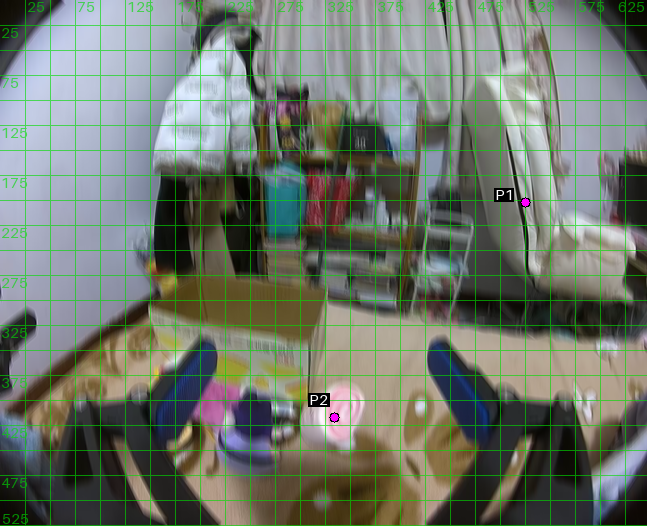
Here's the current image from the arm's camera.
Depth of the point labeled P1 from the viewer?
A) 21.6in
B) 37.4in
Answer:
A)
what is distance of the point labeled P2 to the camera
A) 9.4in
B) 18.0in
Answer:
A)
